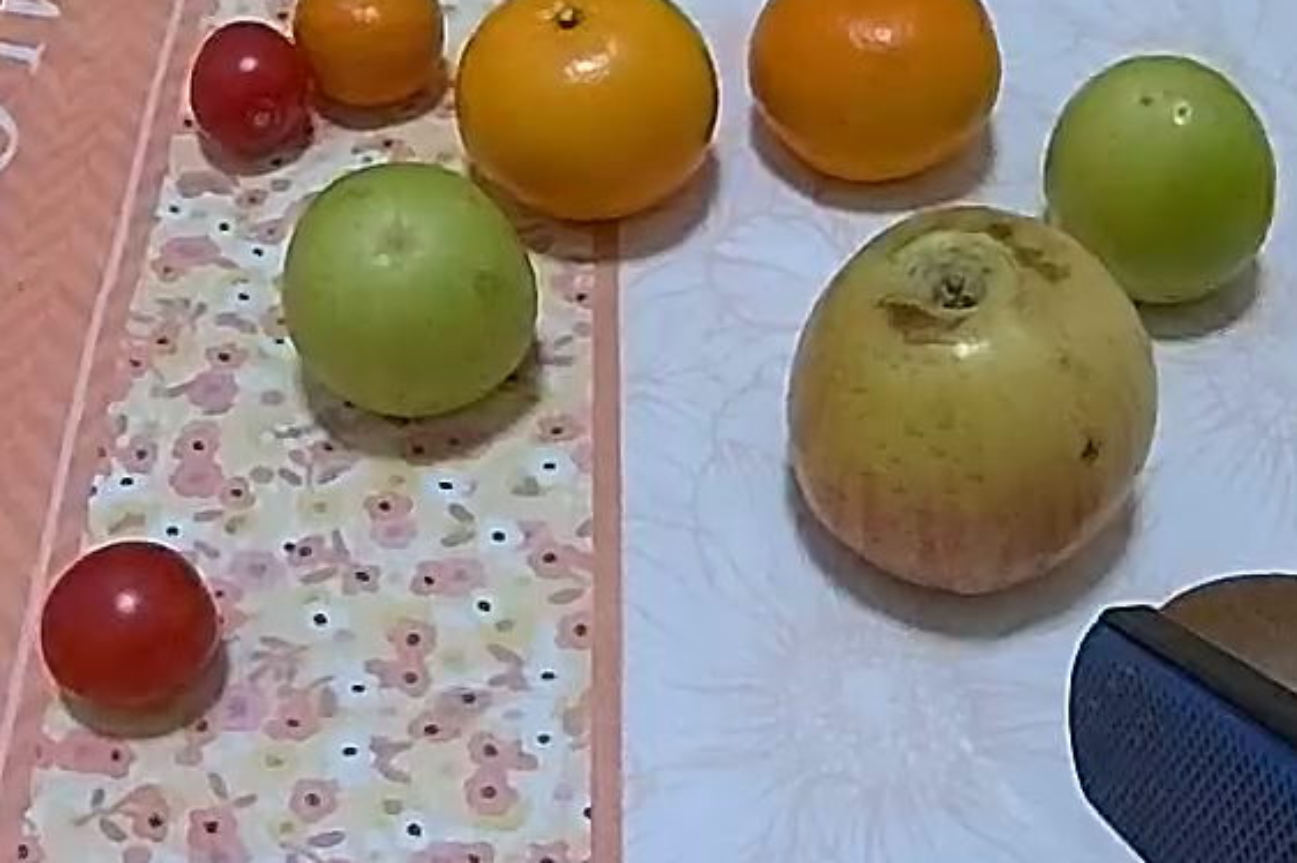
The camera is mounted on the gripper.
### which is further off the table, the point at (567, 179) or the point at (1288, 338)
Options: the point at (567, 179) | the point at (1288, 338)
the point at (567, 179)

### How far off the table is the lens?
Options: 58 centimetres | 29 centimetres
29 centimetres

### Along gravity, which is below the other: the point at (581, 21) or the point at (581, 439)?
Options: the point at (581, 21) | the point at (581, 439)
the point at (581, 439)

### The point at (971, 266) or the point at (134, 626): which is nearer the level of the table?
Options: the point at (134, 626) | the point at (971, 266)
the point at (134, 626)

